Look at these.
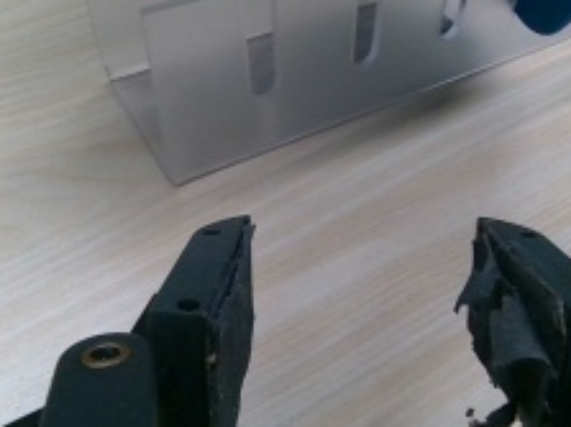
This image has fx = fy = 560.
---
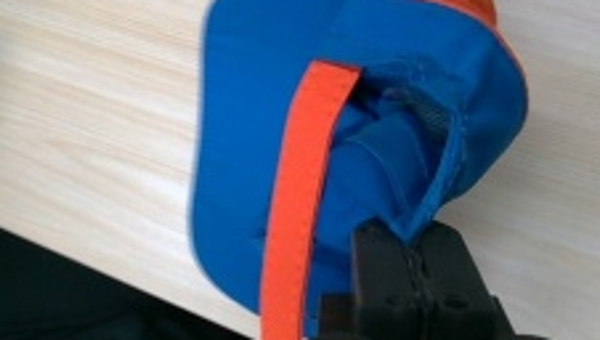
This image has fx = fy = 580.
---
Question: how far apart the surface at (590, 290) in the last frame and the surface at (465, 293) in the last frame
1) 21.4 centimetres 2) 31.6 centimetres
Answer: 1)

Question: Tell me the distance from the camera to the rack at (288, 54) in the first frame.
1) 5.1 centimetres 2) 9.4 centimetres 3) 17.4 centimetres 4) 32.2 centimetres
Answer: 3)

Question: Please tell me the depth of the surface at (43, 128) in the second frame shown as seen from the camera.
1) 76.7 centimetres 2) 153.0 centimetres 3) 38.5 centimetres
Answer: 3)

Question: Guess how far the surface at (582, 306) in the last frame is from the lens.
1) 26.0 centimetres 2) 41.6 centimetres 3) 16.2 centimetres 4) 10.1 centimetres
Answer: 1)

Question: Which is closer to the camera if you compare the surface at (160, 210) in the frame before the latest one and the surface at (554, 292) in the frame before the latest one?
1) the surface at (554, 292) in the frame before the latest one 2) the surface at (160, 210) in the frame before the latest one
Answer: 1)

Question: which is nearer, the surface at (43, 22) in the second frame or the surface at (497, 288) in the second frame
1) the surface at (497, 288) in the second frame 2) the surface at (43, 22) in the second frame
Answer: 1)

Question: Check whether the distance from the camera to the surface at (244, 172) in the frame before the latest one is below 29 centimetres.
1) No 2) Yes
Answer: 2)

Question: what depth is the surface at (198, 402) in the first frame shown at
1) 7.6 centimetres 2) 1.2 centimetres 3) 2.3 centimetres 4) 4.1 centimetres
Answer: 1)

